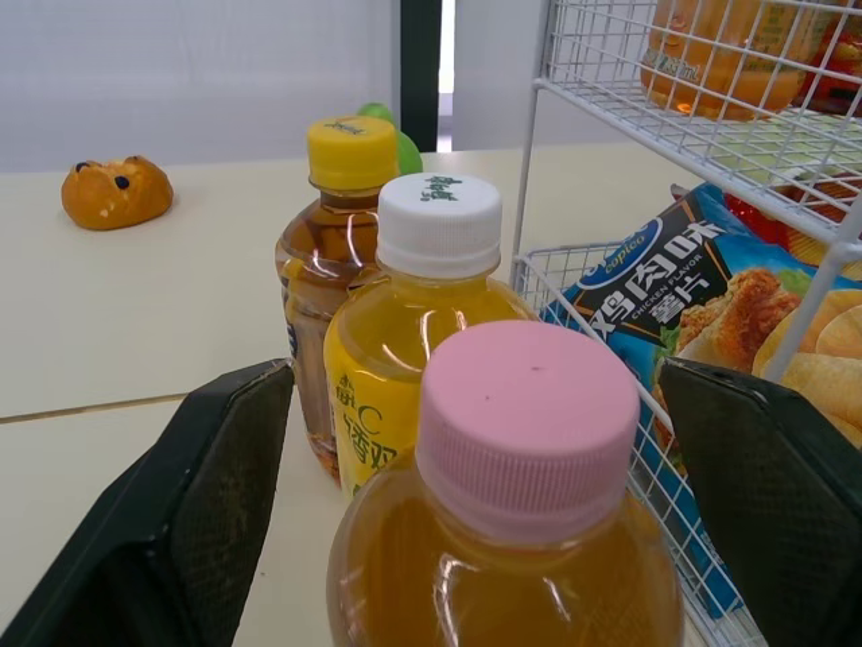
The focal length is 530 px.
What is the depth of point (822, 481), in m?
0.060
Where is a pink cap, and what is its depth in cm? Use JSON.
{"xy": [527, 411], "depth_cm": 6.7}
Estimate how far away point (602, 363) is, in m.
0.075
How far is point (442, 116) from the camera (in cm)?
77.3
